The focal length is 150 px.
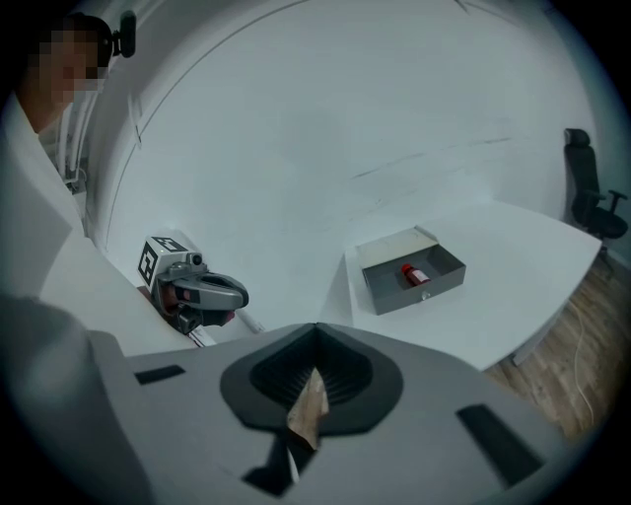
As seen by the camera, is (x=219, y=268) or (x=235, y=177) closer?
(x=235, y=177)

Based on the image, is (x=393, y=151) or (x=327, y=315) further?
(x=327, y=315)

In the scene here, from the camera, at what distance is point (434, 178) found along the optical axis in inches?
19.78

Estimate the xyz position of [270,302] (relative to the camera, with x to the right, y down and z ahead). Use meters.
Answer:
(-0.288, 0.320, 0.884)

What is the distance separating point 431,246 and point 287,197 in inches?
22.24

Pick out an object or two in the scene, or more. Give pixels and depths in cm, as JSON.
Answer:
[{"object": "drawer", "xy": [415, 280], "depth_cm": 31.1}]

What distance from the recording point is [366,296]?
1.283 feet

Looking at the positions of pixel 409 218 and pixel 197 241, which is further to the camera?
pixel 197 241

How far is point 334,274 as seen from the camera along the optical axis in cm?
74.5

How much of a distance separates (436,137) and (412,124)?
11.9 cm

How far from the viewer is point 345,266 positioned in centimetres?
72.0

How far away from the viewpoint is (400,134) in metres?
0.459

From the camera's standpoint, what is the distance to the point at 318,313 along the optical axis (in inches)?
34.21

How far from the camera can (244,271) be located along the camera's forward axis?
32.14 inches

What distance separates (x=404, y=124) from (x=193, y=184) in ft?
3.483

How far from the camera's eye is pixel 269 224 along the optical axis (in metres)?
0.683

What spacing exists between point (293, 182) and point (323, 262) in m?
0.394

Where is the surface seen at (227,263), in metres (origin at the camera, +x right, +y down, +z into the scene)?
(-0.534, 0.075, 0.812)
